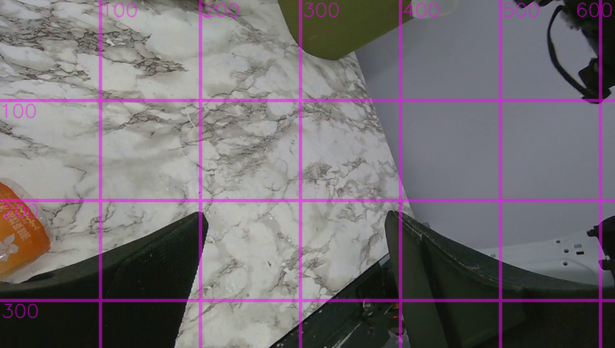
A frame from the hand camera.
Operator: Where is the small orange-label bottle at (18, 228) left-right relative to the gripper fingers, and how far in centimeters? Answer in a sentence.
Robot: Relative to the jaws, the side-to-side position of the small orange-label bottle at (18, 228) is 18.3 centimeters left.
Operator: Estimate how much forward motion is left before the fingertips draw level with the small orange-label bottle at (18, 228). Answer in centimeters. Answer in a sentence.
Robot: Ignoring sideways offset, the small orange-label bottle at (18, 228) is ahead of the fingertips along the tool axis by 2.5 centimeters.
